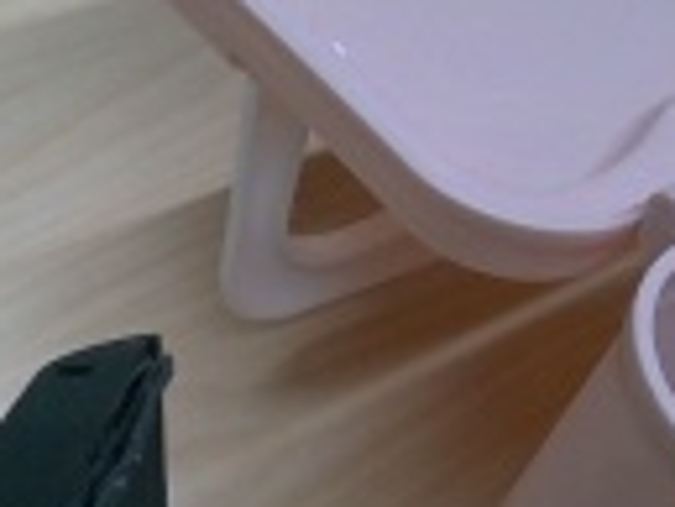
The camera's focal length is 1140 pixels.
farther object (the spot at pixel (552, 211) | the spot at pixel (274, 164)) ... spot at pixel (274, 164)
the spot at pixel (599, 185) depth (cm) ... 20
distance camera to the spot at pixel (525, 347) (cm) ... 32
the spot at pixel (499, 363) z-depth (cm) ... 32
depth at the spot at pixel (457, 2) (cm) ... 27
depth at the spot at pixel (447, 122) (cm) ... 23
